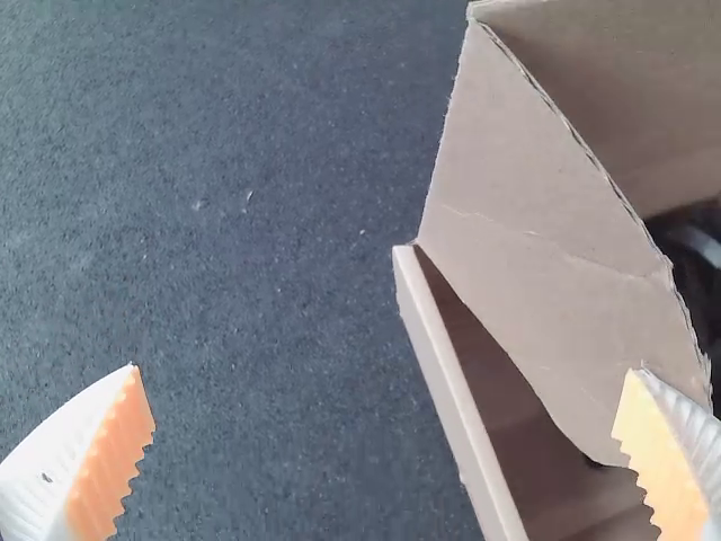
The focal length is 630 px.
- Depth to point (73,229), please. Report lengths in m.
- 0.281m
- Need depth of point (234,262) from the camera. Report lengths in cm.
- 28.1cm
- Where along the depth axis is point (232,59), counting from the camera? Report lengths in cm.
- 29.8cm
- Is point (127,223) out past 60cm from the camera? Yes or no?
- No
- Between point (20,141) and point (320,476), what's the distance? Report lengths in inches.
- 9.7in
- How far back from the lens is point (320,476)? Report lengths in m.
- 0.268m
